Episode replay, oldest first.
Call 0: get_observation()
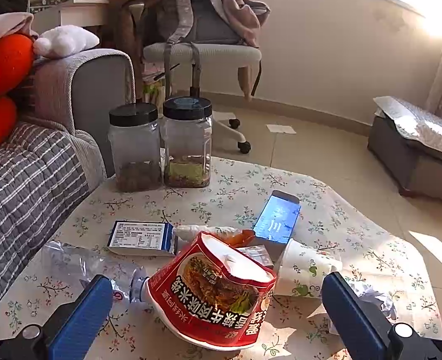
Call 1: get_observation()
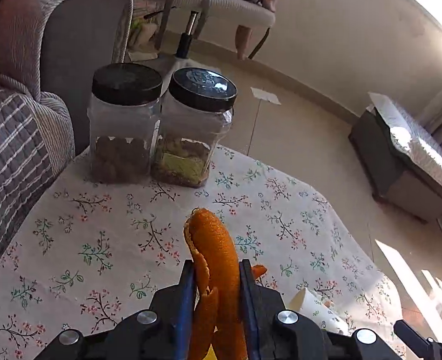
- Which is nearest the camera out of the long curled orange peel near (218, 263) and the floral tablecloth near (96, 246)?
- The long curled orange peel
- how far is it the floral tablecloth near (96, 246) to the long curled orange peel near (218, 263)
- About 242 millimeters
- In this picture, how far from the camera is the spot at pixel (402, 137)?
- About 915 millimeters
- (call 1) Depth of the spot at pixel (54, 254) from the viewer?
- About 257 millimeters
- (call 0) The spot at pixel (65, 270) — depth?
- About 310 millimeters
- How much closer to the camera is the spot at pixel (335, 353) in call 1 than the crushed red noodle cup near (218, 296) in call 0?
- 150 millimeters
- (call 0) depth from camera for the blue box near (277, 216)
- About 387 millimeters
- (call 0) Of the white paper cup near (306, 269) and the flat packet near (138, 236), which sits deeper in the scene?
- The flat packet
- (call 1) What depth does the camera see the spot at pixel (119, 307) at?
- About 246 millimeters
